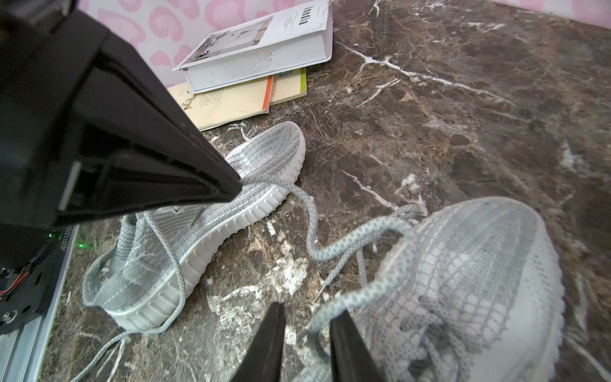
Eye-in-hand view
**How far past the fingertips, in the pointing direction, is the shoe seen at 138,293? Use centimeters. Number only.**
5.9

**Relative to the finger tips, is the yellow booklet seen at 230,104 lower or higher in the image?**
higher

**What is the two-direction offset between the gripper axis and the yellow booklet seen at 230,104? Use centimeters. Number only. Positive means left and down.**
12.5, -5.0

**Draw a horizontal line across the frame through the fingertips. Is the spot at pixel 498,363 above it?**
no

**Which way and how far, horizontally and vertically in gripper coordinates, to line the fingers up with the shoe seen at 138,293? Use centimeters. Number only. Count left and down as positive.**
13.7, 6.2

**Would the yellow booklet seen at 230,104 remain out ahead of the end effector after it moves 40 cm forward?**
no

